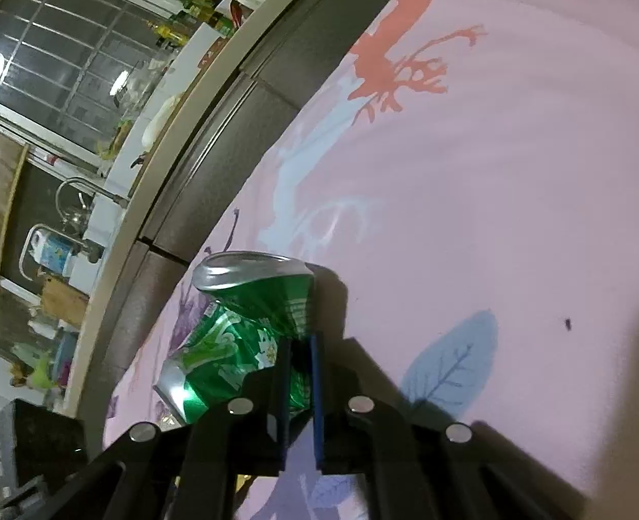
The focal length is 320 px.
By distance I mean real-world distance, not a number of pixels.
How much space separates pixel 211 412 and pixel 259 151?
552 mm

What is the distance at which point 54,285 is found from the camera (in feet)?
3.167

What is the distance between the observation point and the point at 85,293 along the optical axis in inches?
40.90

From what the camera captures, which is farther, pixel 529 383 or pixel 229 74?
pixel 229 74

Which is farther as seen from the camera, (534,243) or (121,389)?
(121,389)

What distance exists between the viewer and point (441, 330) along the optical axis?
0.095m

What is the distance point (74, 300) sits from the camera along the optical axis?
101.9 centimetres

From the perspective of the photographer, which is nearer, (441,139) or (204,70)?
(441,139)

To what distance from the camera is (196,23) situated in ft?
2.506

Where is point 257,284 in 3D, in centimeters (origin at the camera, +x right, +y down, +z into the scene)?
(-2.5, 1.0, 12.5)

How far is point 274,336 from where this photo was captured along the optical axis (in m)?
0.122

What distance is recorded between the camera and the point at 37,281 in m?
0.996

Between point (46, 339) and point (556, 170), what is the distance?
1831 mm

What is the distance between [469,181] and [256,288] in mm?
94

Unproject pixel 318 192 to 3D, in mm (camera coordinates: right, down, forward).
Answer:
(-1, -43, 198)

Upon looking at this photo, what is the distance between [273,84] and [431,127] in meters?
0.475

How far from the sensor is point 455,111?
126mm

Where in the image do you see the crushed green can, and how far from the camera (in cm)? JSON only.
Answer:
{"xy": [243, 348], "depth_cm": 13.1}
